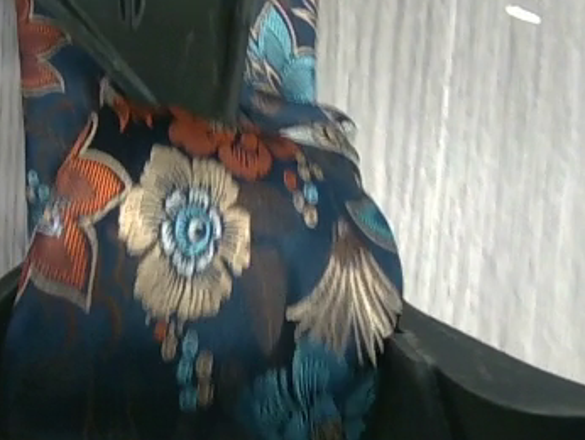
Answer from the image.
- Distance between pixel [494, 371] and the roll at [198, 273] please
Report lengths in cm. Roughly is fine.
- My estimate is 4 cm.
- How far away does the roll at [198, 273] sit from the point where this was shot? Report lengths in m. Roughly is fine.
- It's roughly 0.10 m from the lens.
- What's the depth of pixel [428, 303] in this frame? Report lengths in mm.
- About 176 mm.
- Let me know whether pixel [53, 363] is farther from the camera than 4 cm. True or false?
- true
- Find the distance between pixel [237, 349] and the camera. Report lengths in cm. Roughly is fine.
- Its depth is about 10 cm.
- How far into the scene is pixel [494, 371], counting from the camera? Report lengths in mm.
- Approximately 89 mm.
